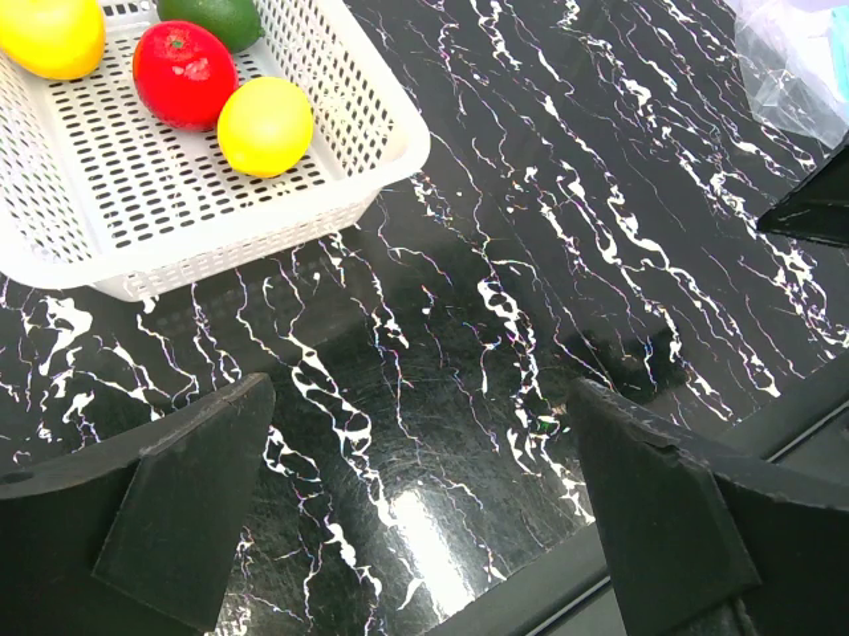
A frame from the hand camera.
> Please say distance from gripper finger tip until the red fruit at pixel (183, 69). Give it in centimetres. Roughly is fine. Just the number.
36
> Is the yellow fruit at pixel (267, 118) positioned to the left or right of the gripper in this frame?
left
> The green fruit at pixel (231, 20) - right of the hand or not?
no
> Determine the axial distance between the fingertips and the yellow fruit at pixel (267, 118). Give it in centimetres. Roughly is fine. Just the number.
28
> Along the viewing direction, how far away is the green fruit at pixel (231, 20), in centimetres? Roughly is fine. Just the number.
44
